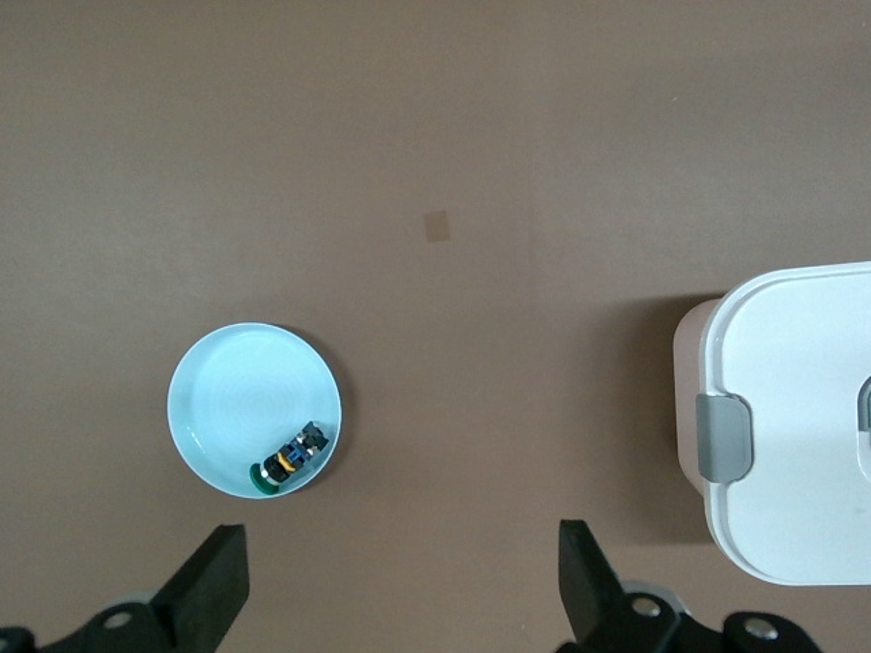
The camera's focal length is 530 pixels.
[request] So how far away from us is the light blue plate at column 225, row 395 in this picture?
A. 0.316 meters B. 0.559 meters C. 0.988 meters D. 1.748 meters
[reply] B. 0.559 meters
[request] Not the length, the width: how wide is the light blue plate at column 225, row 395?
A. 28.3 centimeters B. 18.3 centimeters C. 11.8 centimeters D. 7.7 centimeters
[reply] B. 18.3 centimeters
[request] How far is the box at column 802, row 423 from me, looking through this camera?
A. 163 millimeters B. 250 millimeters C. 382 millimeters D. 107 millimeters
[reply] C. 382 millimeters
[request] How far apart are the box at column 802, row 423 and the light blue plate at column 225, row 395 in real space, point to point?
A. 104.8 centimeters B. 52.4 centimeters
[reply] B. 52.4 centimeters
